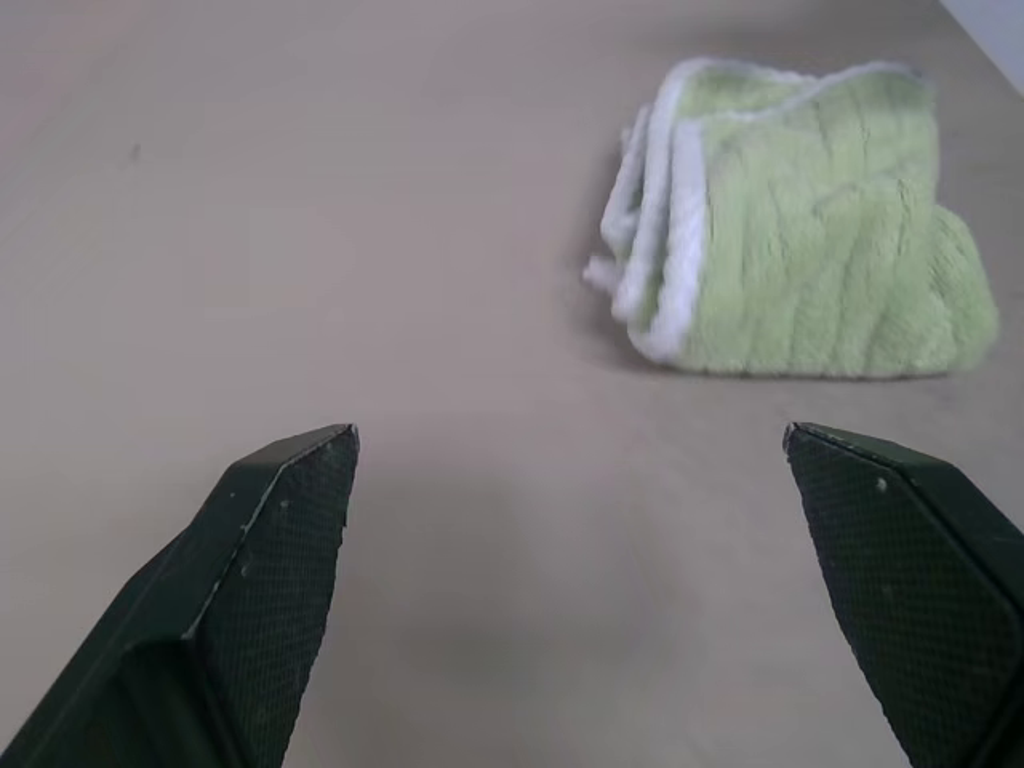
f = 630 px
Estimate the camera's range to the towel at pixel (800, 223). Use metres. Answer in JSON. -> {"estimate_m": 0.189}
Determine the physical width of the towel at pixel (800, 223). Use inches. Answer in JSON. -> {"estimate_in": 4.6}
